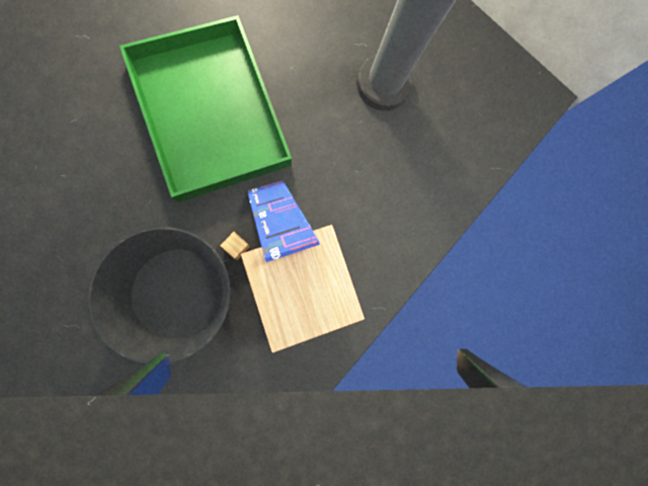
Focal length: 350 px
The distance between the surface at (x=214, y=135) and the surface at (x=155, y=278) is 231 mm.
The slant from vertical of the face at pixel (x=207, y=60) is 90 deg.
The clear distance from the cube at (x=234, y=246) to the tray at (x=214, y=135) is 74 mm.
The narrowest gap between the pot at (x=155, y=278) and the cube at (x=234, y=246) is 17 mm.
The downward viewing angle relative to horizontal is 81 deg.
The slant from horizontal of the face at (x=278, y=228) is 55 deg.
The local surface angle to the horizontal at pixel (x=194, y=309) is 0 deg.
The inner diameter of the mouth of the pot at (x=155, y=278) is 164 mm.
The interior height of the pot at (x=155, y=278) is 67 mm.
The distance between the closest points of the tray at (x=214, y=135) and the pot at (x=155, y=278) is 56 mm.
